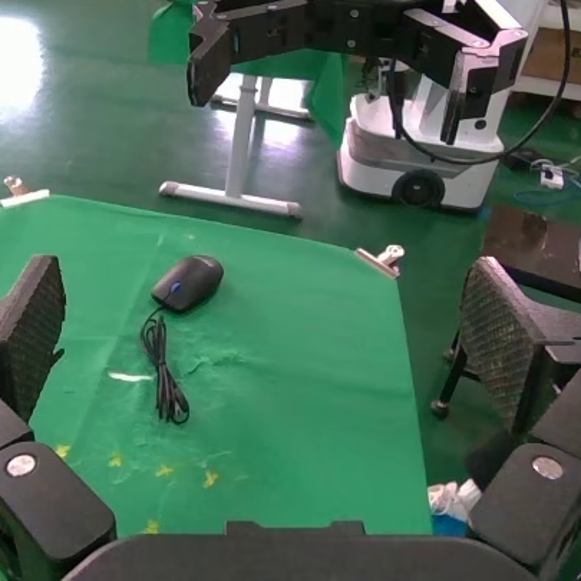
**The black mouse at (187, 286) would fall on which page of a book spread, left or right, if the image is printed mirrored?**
right

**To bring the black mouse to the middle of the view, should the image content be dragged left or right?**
right

